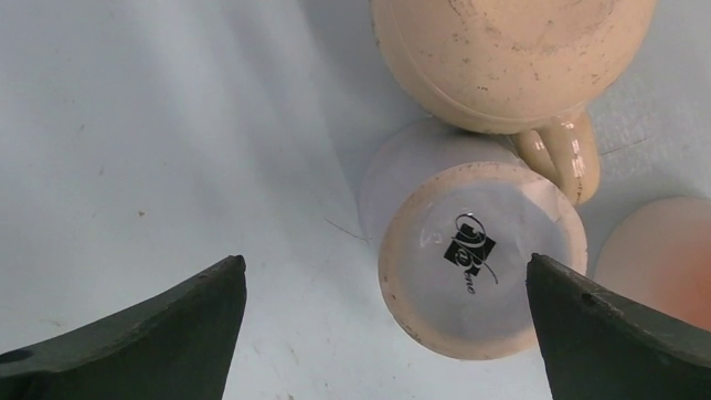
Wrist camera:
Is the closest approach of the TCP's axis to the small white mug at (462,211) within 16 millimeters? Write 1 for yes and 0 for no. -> 0
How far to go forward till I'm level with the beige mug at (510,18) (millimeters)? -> 51 millimeters
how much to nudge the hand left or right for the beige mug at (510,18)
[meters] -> Right: 0.037 meters
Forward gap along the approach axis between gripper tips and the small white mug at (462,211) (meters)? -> 0.012 meters
